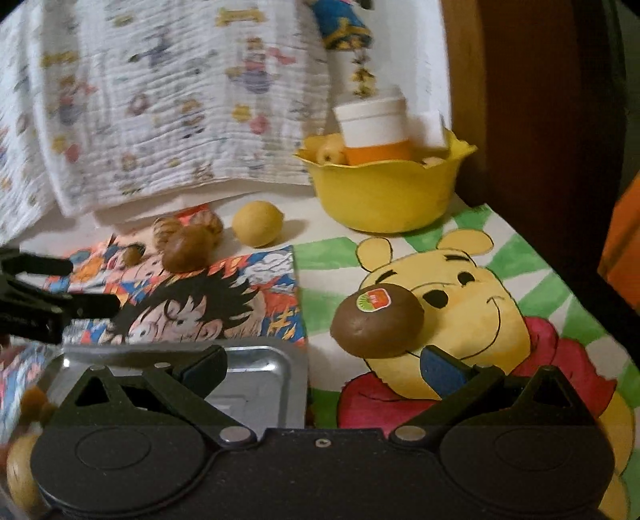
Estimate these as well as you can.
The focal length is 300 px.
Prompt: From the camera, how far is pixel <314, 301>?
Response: 265 millimetres

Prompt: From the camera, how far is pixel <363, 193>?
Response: 287 millimetres

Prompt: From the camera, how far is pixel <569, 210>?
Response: 371 millimetres

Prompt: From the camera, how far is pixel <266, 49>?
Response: 305 millimetres

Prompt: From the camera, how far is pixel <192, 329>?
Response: 254 millimetres

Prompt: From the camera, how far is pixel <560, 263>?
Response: 428 millimetres

